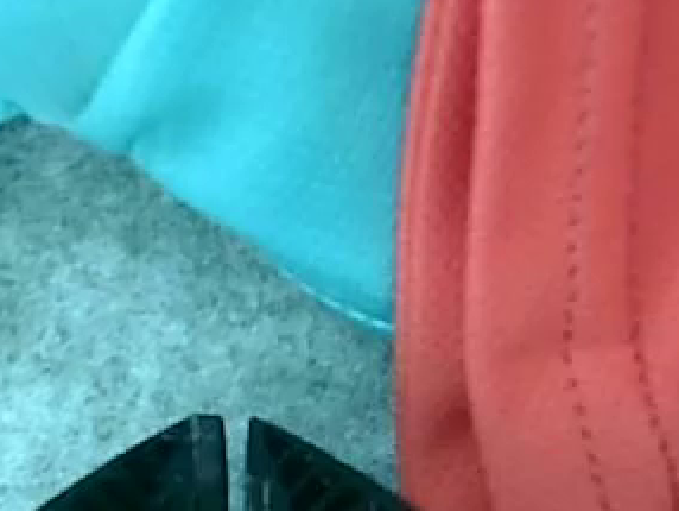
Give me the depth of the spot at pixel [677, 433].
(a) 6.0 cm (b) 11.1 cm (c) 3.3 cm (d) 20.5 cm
b
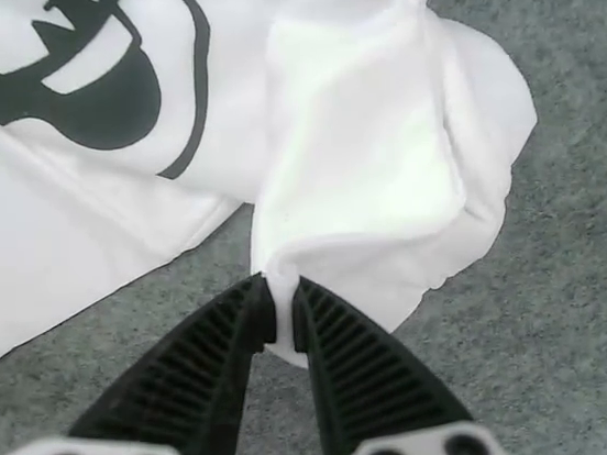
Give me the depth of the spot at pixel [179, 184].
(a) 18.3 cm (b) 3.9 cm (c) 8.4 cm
a
